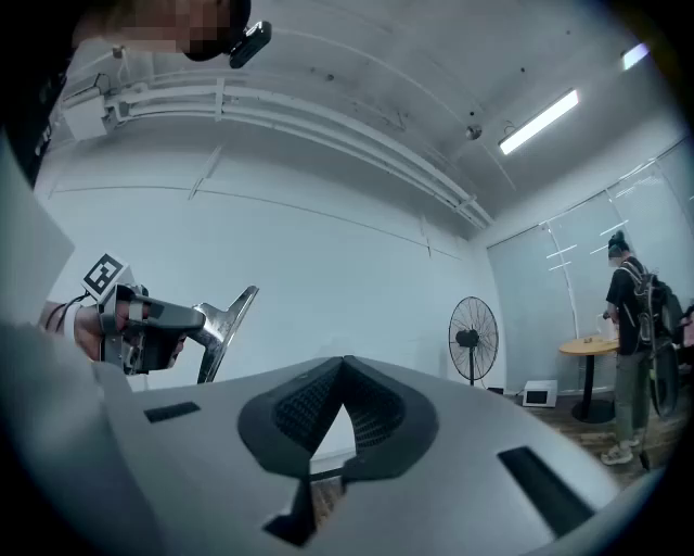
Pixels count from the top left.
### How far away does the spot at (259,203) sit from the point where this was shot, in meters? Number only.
1.281

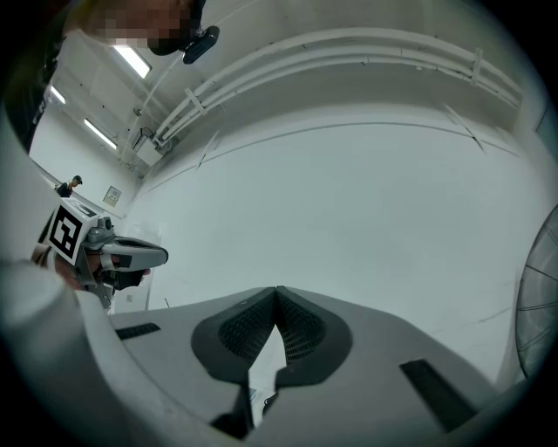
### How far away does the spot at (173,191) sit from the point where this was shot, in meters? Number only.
1.395

